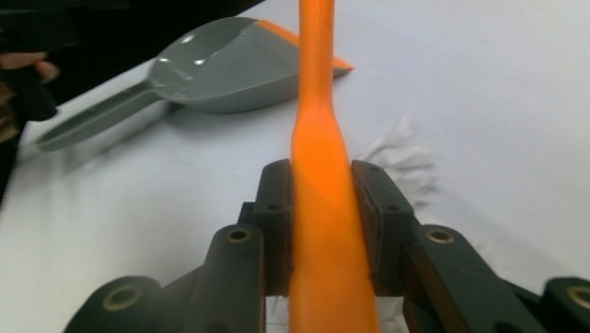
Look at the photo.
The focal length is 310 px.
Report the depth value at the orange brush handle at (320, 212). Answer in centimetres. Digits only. 8.8
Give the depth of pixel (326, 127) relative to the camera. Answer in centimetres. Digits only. 10.0
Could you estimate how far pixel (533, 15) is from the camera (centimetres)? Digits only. 23.9
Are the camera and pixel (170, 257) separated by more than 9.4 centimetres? Yes.
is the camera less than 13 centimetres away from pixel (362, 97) No.
